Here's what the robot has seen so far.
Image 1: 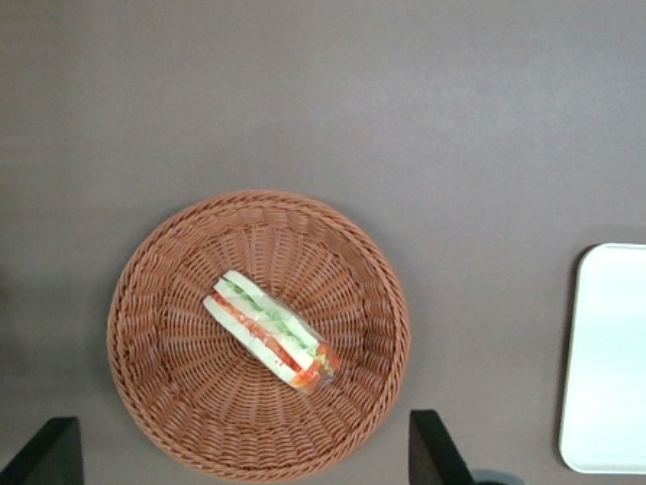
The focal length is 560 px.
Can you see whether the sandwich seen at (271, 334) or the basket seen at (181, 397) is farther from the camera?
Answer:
the basket
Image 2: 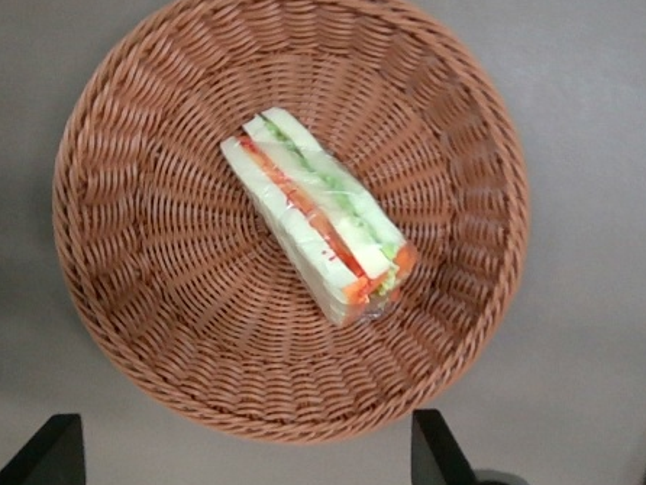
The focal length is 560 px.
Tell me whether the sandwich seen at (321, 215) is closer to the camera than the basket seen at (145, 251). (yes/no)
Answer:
yes
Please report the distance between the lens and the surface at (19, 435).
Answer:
about 429 millimeters
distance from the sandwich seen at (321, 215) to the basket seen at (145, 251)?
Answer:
about 153 millimeters
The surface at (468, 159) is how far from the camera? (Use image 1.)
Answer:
about 597 millimeters
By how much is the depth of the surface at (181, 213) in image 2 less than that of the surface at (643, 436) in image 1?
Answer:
269 millimeters
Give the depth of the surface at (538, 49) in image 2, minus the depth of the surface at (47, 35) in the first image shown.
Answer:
-172 millimeters
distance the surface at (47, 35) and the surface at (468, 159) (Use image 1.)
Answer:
about 448 millimeters
